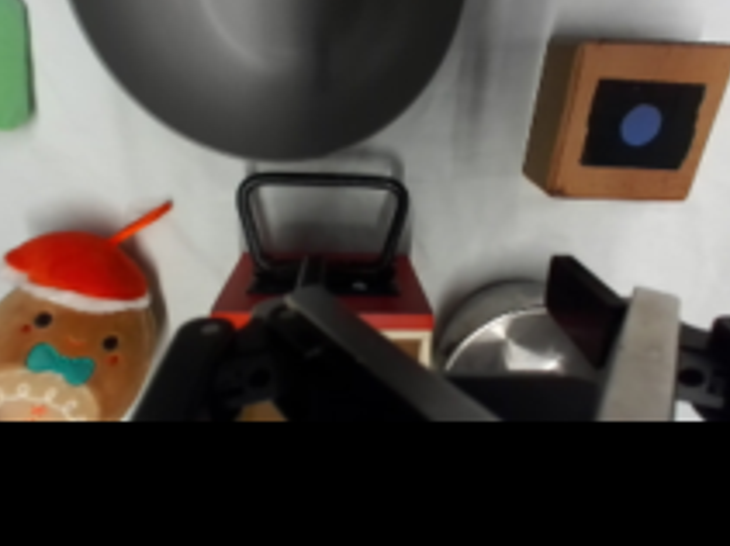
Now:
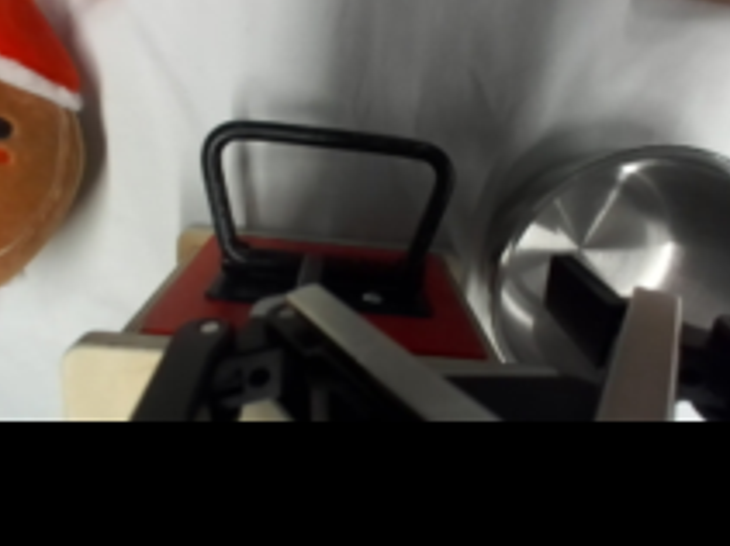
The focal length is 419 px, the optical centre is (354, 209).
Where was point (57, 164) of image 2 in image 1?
[144, 347]
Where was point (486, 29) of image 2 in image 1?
[426, 212]
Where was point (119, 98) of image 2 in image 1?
[172, 278]
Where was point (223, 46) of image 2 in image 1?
[241, 240]
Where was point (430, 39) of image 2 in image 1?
[387, 222]
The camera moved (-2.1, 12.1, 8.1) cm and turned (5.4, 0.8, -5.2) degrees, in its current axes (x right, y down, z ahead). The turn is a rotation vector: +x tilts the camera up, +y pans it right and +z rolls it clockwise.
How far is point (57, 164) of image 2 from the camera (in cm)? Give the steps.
In image 1: (144, 347)
Lens distortion: small
Without the rotation = (144, 347) rotated by (-5.4, -0.8, 5.2) degrees = (115, 372)
Parallax in y = 372 - 164 = 208 px
Pixels from centre = 372 - 209 = 163 px
Depth = (focal length * move down - pixels from centre * move ahead) / parallax = (419 * 12.1 - 163 * 8.1) / 208 = (5069.9 - 1320.3) / 208 = 3749.6 / 208 = 18.0 cm
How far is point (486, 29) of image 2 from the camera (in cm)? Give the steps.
In image 1: (426, 212)
Lens distortion: small
Without the rotation = (426, 212) rotated by (-5.4, -0.8, 5.2) degrees = (418, 258)
Parallax in y = 258 - 29 = 229 px
Pixels from centre = 258 - 209 = 49 px
Depth = (focal length * move down - pixels from centre * move ahead) / parallax = (419 * 12.1 - 49 * 8.1) / 229 = (5069.9 - 396.9) / 229 = 4673 / 229 = 20.4 cm
